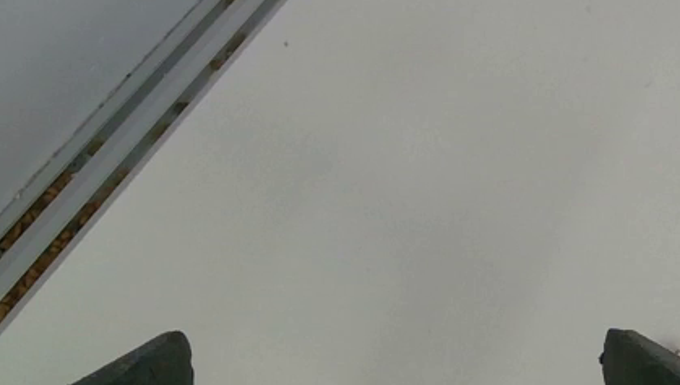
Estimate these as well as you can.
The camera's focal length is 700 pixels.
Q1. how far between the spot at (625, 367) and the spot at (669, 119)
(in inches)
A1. Estimated: 15.5 in.

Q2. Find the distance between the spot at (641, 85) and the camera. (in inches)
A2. Roughly 18.9 in from the viewpoint.

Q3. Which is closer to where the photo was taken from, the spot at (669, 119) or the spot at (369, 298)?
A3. That would be the spot at (369, 298).

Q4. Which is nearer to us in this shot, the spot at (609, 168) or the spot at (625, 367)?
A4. The spot at (625, 367), by the look of it.

